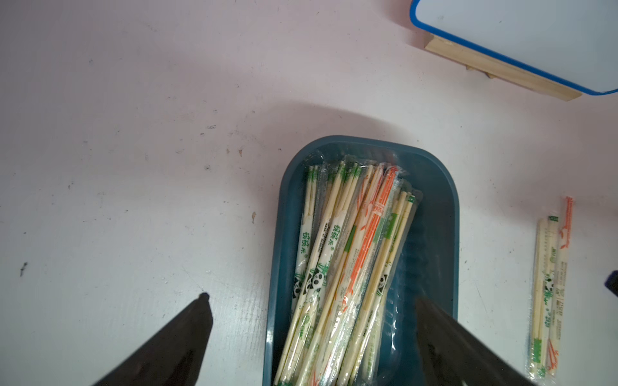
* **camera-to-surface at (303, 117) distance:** 234 mm.
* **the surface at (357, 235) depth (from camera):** 221 mm.
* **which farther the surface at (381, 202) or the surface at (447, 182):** The surface at (381, 202).
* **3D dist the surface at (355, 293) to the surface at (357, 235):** 56 mm.
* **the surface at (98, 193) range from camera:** 190 mm.
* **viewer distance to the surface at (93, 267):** 186 mm.
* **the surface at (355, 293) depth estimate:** 221 mm.
